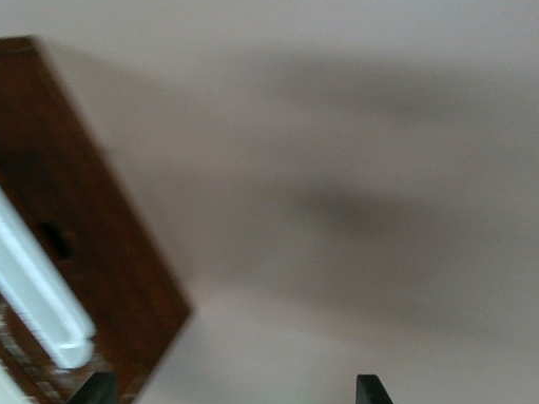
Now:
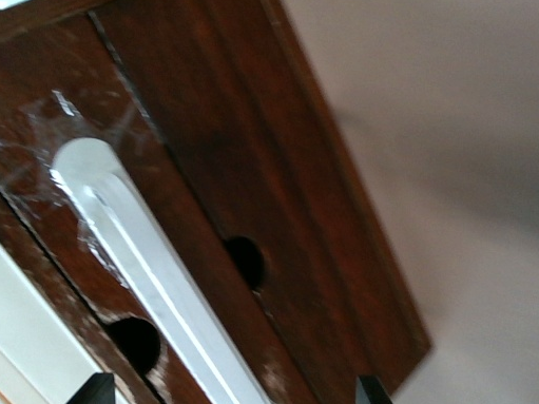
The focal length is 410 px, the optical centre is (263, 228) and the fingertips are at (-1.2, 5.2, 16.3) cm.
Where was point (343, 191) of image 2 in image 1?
[117, 198]
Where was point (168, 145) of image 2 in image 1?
out of view
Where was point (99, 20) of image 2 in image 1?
out of view
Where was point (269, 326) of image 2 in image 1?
[78, 286]
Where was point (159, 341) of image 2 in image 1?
out of view
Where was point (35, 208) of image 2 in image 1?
out of view
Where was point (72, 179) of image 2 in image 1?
out of view
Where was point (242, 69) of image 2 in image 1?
[40, 115]
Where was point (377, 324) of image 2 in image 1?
[154, 289]
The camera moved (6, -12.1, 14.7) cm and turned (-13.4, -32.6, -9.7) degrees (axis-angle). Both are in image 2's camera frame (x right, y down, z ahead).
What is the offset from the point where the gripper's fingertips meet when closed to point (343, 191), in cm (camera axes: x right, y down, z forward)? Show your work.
Match in image 1: (117, 198)
Lens distortion: small
Corrected for the turn = (117, 198) rotated by (13.4, 32.6, 9.7) degrees = (372, 94)
Disparity in y = 94 - 191 = -97 px
Pixels from centre = 94 - 228 = -134 px
Depth = (focal length · move down - pixels from centre · move ahead) / disparity = (410 · (-12.1) - (-134) · 14.7) / (-97) = (-4961 - (-1969.8)) / (-97) = -2991.2 / (-97) = 30.8 cm
Right of the camera = (x - centre x) · depth / focal length = (343 - 263) · 30.8 / 410 = 6.0 cm
Down from the camera = (y - centre y) · depth / focal length = (191 - 228) · 30.8 / 410 = -2.8 cm
From the fingertips = (right, down, depth) - fingertips = (6.0, -2.8, 30.8) - (-1.2, 5.2, 16.3) = (7.2, -8.0, 14.5) cm
Between the fingers? no
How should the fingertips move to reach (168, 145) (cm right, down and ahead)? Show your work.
Match in image 1: out of view, so can't triangulate
Depth ≈ 23.5 cm
Right of the camera = (x - centre x) · depth / focal length = (168 - 263) · 23.5 / 410 = -5.4 cm
Down from the camera = (y - centre y) · depth / focal length = (145 - 228) · 23.5 / 410 = -4.8 cm
From the fingertips = (right, down, depth) - fingertips = (-5.4, -4.8, 23.5) - (-1.2, 5.2, 16.3) = (-4.2, -10.0, 7.2) cm
Between the fingers? no
